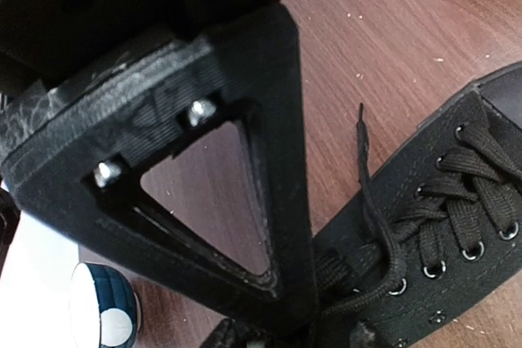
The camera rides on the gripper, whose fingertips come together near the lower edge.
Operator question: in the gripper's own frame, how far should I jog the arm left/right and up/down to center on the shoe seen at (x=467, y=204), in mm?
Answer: Right 65 millimetres / up 36 millimetres.
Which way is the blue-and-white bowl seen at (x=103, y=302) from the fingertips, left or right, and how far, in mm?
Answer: Left 182 millimetres.
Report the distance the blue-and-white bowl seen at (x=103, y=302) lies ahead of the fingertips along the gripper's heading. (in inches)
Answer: 3.8 inches.
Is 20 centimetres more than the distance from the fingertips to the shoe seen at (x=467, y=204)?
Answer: Yes.
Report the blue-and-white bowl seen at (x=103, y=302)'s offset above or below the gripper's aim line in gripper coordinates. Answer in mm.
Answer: Down 117 millimetres.
